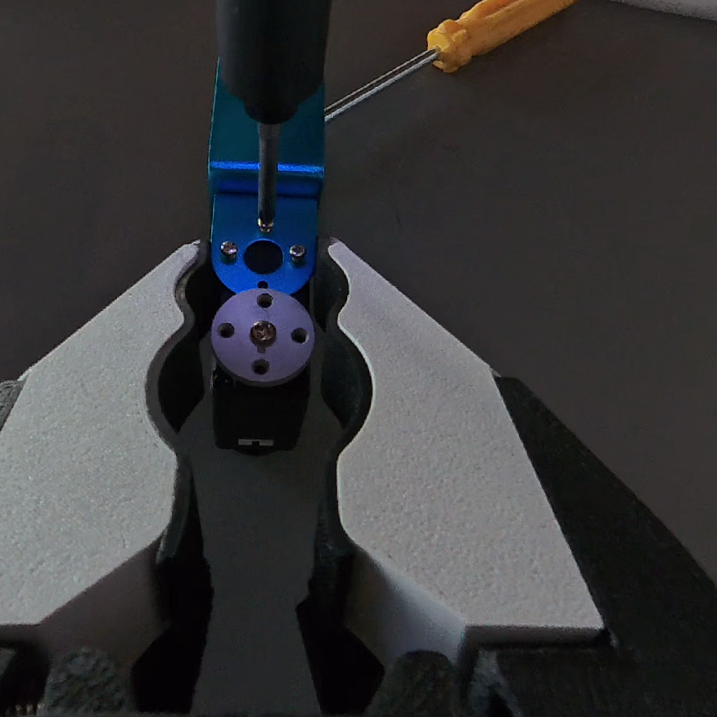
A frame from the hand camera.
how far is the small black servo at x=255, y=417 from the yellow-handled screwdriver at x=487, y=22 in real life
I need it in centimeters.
17

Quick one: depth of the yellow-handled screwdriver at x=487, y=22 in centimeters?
23

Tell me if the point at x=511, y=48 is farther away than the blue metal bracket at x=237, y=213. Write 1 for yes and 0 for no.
1

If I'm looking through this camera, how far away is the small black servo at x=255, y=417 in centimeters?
14

